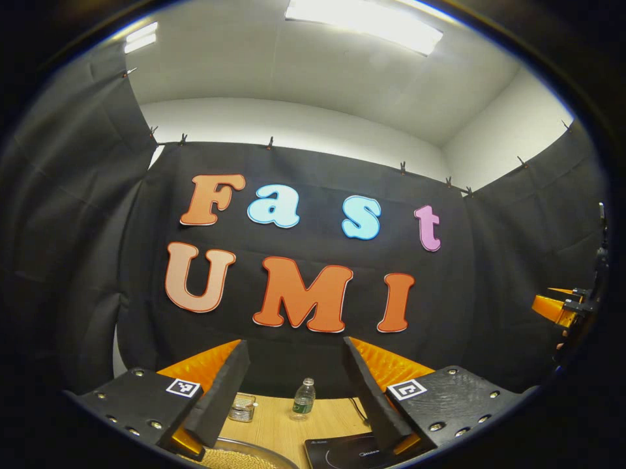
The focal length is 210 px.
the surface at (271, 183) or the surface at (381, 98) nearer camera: surface at (271, 183)
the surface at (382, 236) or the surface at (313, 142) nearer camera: surface at (382, 236)
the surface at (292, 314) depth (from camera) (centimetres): 74.9
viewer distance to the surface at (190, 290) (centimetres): 73.2
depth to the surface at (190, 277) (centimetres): 75.1
